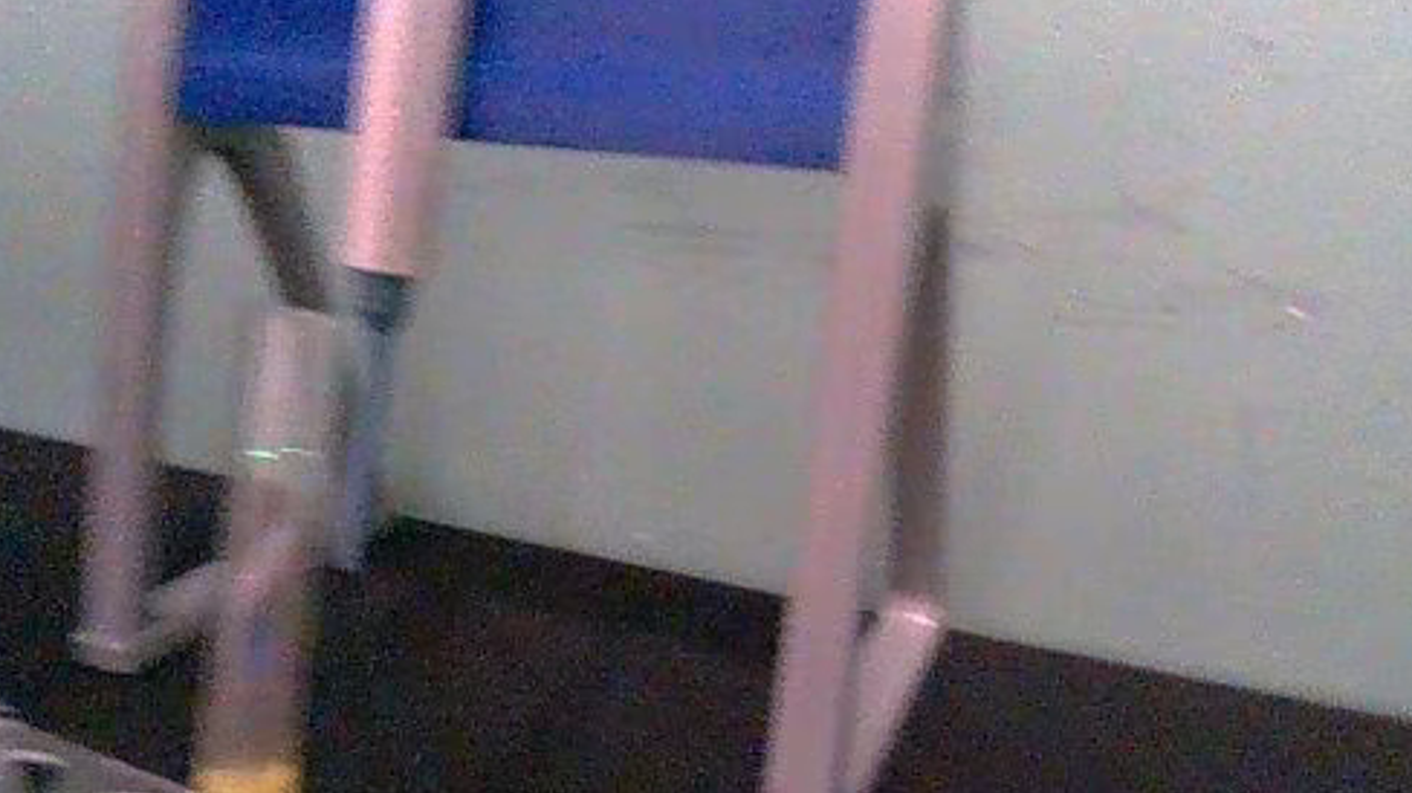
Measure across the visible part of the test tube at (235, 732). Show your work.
Physical size ≈ 1.9 cm
Opposite edges: (200, 729), (298, 738)
Apparent size = √((298 - 200)² + (738 - 729)²) = 98 px
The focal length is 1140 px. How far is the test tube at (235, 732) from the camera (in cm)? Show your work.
Depth = focal length · physical size / apparent size = 1140 · 1.9 / 98 = 22.1 cm
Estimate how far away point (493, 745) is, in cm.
39.9
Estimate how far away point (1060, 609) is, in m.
0.479
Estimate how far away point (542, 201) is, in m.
0.502
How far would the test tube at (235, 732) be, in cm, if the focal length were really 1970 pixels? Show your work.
Depth = focal length · physical size / apparent size = 1970 · 1.9 / 98 = 38.2 cm
